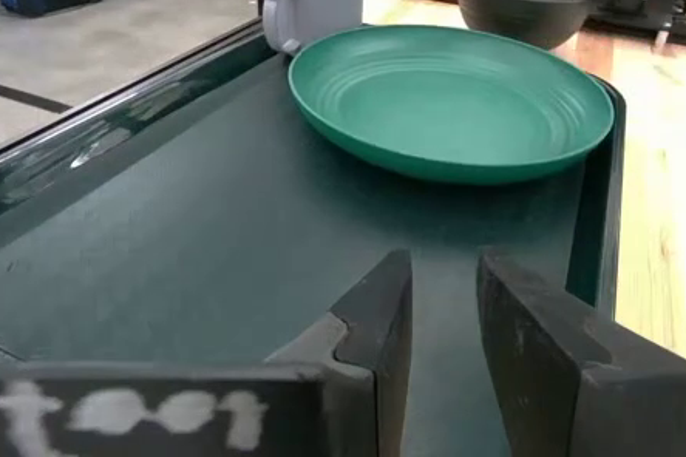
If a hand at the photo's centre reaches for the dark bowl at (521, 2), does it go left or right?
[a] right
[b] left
a
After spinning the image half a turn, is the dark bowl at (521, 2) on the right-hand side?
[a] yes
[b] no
b
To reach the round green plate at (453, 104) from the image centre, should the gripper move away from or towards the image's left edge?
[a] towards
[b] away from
b
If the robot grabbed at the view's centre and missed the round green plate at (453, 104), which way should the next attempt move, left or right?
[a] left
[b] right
b
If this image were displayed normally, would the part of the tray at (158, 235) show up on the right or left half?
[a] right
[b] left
b
